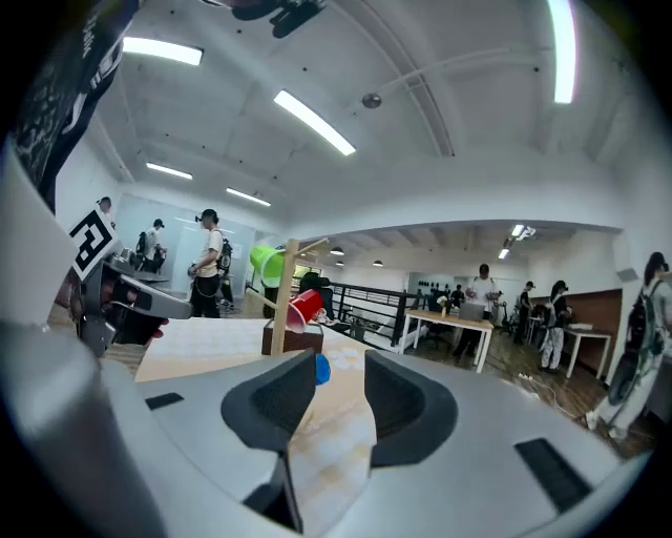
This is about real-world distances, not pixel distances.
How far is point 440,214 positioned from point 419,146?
4.816 feet

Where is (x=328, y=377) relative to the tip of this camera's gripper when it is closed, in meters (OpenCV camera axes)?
(-0.011, 0.113, 0.116)

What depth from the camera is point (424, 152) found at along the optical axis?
2.521 meters

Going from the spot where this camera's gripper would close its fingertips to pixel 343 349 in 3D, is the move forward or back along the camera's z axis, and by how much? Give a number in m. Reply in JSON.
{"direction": "forward", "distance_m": 0.523}

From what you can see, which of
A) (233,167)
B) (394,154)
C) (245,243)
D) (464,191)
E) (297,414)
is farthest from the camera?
(245,243)

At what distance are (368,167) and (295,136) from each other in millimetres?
1784

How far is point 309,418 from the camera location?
23.8 cm

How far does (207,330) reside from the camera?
50.7cm

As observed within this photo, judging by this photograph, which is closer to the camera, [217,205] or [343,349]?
[343,349]

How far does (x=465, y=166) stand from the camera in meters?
2.039

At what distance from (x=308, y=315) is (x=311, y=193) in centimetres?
539.6

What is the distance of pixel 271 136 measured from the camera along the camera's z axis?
2723 millimetres

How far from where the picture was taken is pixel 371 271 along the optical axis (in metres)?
5.467

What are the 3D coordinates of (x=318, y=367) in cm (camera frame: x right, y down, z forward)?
(-3.1, 14.3, 21.6)

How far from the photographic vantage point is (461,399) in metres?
0.041

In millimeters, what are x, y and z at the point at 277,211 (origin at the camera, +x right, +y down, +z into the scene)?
(-2358, -2302, 5621)

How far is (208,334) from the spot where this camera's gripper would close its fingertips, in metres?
0.642

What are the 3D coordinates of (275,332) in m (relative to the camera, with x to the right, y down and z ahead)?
(-0.110, 0.105, 0.254)

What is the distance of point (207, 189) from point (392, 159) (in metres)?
5.592

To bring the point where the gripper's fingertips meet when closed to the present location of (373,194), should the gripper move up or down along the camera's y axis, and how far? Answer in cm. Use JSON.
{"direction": "up", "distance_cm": 178.6}

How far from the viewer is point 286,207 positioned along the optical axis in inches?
224.72

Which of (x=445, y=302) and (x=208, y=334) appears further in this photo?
(x=445, y=302)

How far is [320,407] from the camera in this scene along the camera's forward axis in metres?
0.280

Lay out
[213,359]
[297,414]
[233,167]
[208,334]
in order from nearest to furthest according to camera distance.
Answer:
[297,414] < [213,359] < [208,334] < [233,167]

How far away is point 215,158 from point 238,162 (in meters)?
0.732

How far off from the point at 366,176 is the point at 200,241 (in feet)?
17.345

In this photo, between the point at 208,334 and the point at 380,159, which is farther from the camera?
the point at 380,159
